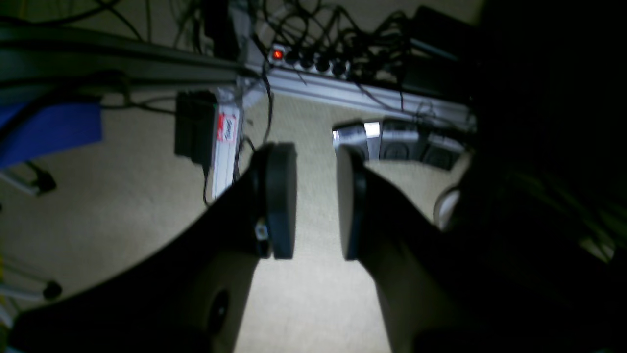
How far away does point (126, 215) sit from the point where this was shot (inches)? Around 37.7in.
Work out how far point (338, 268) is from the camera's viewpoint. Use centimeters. 94.8cm from the camera.
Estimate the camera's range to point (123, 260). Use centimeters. 101.6cm from the camera.
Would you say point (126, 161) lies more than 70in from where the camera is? No.
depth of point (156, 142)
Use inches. Somewhere near 33.7in.
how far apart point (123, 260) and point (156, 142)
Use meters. 0.507m or so.
